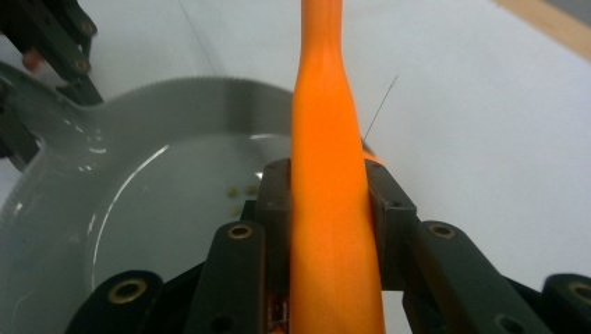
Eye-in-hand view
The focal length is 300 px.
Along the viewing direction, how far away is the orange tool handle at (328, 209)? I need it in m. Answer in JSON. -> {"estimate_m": 0.083}
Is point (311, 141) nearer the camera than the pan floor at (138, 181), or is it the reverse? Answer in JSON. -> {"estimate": "point (311, 141)"}
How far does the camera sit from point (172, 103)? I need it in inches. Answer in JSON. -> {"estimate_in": 7.2}
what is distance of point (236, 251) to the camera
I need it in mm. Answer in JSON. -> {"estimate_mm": 64}
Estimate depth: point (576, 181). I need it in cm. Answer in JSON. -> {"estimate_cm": 19.2}
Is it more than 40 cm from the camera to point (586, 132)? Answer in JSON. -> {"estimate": false}
